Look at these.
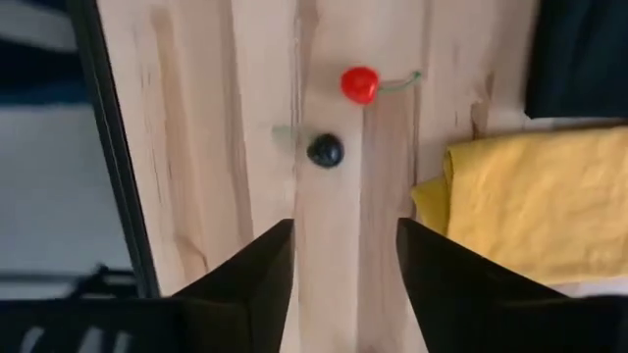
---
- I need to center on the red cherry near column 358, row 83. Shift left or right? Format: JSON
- {"result": "right"}
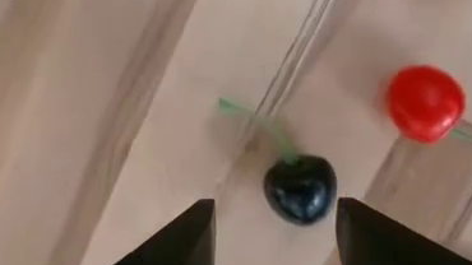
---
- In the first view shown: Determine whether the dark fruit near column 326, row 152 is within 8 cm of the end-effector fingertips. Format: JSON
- {"result": false}
